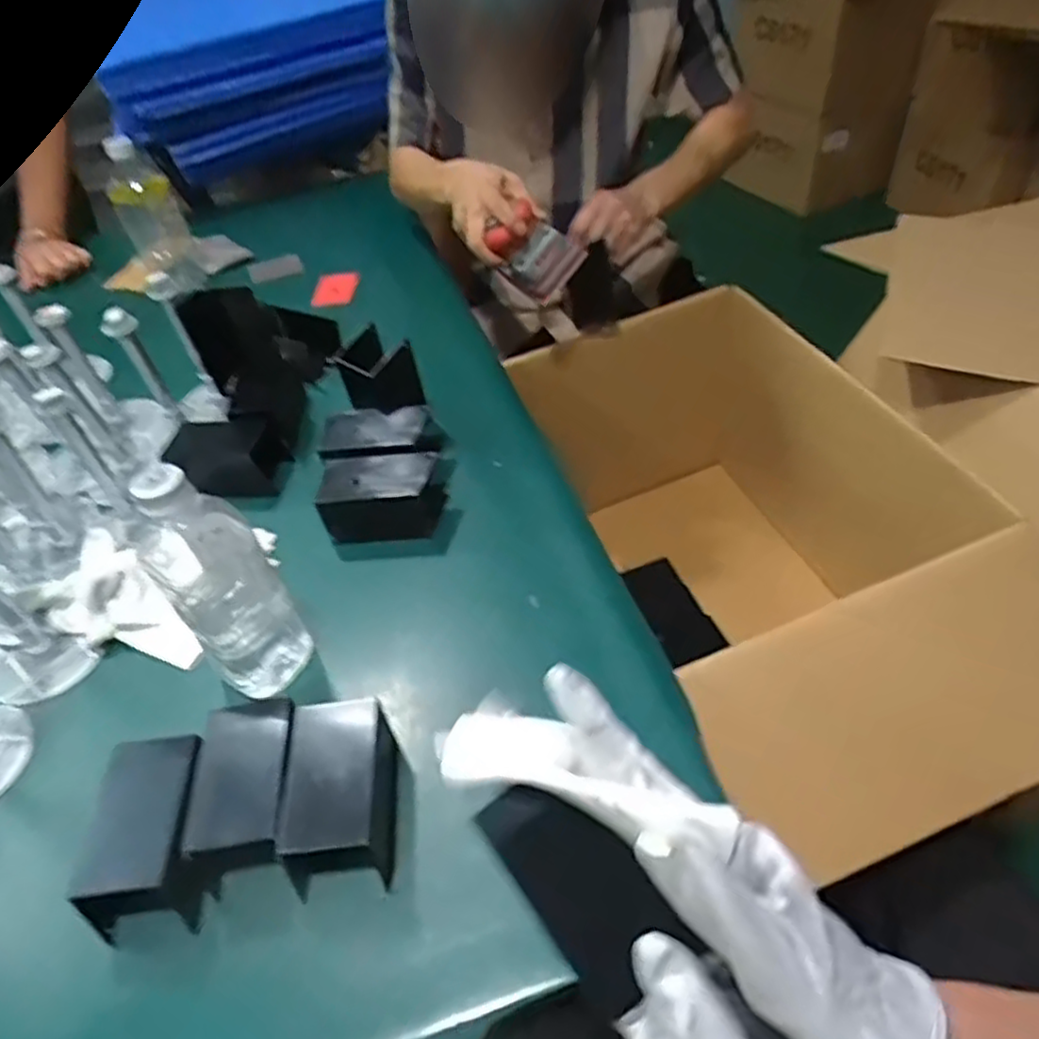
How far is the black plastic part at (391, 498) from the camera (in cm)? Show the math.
Edge pixels: (315, 504), (446, 494)
Actual size ≈ 11.9 cm
Apparent size = √((446 - 315)² + (504 - 494)²) = 131 px
Focal length ≈ 710 px
Distance = focal length × actual size / apparent size = 710 × 11.9 / 131 = 64.5 cm
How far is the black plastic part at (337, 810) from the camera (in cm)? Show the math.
Edge pixels: (311, 705), (304, 899)
Actual size ≈ 12.3 cm
Apparent size = √((311 - 304)² + (899 - 705)²) = 194 px
Distance = focal length × actual size / apparent size = 710 × 12.3 / 194 = 45.0 cm
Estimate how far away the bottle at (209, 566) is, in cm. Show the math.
Edge pixels: (141, 470), (293, 682)
Actual size ≈ 18.1 cm
Apparent size = √((293 - 141)² + (682 - 470)²) = 261 px
Distance = focal length × actual size / apparent size = 710 × 18.1 / 261 = 49.2 cm
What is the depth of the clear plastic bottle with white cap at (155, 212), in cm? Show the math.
Edge pixels: (122, 135), (179, 290)
Actual size ≈ 22.7 cm
Apparent size = √((179 - 122)² + (290 - 135)²) = 165 px
Distance = focal length × actual size / apparent size = 710 × 22.7 / 165 = 97.7 cm
